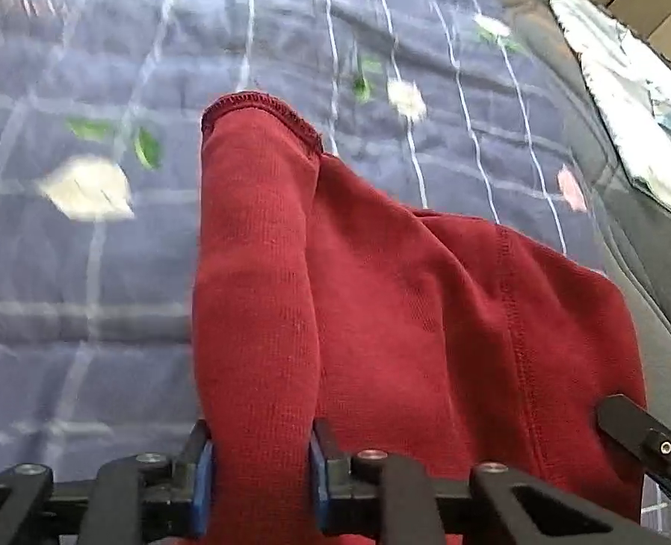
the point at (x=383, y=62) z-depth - 0.453 m
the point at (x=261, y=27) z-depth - 0.395 m
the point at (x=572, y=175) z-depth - 0.489 m
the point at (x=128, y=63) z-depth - 0.346 m
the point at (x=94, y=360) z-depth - 0.239 m
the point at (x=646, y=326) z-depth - 0.515 m
